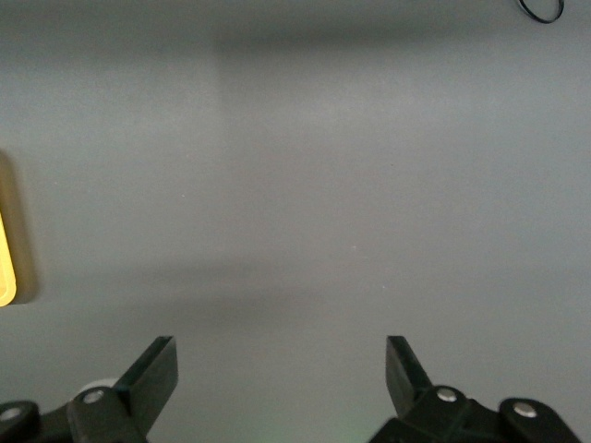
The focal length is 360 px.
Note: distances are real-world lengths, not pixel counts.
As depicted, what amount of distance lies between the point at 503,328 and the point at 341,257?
1.042 ft

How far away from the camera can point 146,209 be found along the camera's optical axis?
0.587 meters

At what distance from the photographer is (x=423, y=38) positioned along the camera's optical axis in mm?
537

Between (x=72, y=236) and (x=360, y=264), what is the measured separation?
48.7 centimetres

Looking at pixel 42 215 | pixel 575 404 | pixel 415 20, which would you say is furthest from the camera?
pixel 575 404

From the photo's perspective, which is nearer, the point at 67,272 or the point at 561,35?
the point at 561,35

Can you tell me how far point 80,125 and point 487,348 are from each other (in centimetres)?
78.2

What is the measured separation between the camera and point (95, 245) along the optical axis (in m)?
0.598

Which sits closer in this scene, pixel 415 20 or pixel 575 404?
pixel 415 20

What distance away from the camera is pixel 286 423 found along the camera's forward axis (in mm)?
660

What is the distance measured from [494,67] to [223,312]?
588 millimetres

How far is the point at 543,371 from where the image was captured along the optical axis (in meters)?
0.638

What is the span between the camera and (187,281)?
1.999 feet

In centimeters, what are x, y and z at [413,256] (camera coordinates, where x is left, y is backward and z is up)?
(-19.4, -60.0, -5.6)

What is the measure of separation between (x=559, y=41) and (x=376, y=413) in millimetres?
686

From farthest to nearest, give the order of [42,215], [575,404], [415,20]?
[575,404] → [42,215] → [415,20]

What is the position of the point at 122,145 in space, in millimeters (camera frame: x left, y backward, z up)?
(280, -567, 124)

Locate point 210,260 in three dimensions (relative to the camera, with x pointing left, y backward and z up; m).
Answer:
(0.148, -0.602, -0.064)

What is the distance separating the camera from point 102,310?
62.0cm

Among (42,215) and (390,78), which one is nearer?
(390,78)

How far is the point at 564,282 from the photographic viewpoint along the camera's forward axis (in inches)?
23.91

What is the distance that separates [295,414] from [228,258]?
320mm

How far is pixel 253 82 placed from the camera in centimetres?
54.9
